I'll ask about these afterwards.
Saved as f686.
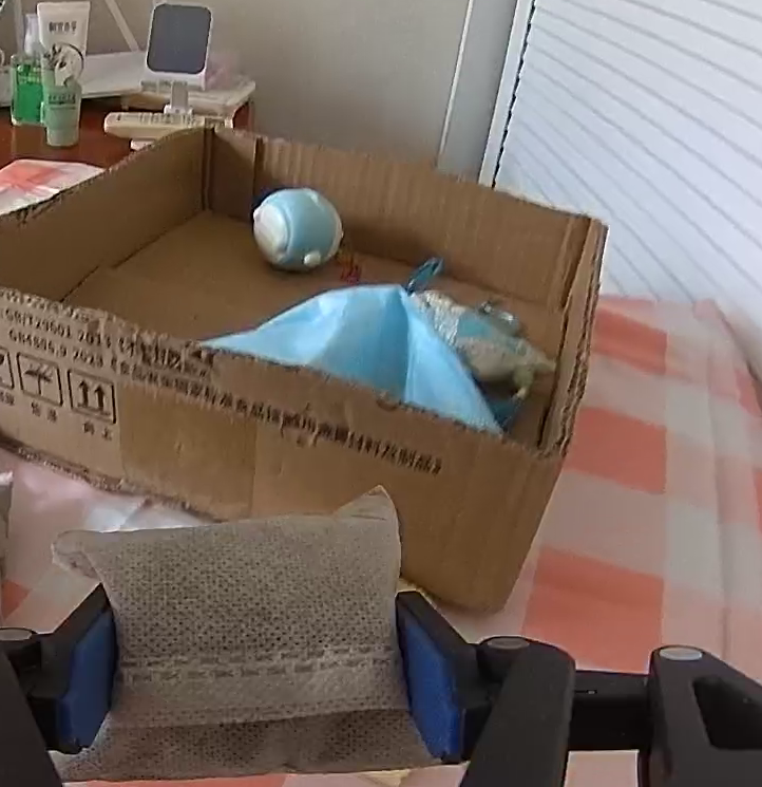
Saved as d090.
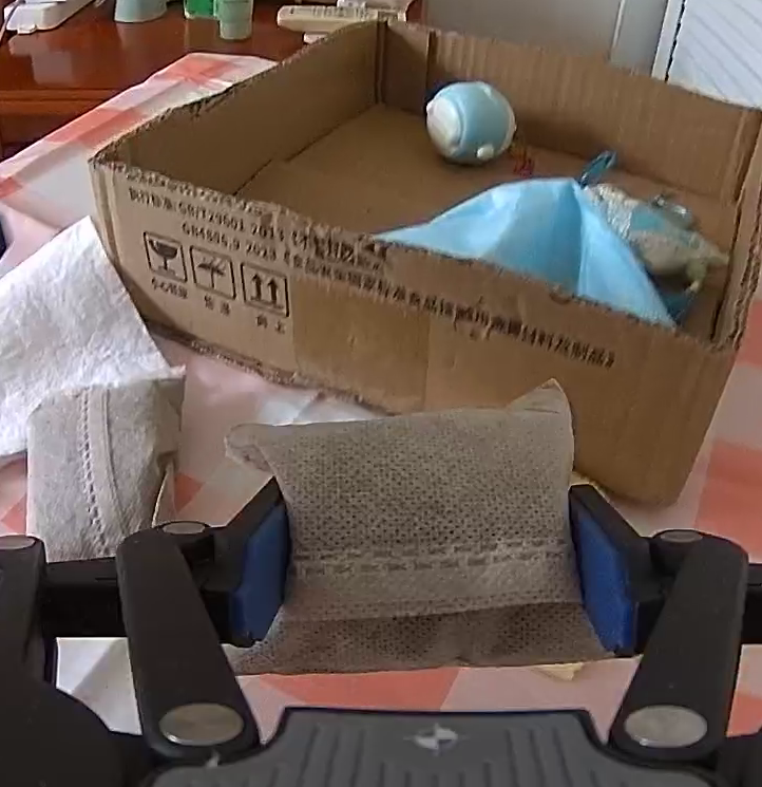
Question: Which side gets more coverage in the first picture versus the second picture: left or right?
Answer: Right.

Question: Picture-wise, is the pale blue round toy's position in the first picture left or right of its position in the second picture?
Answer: Left.

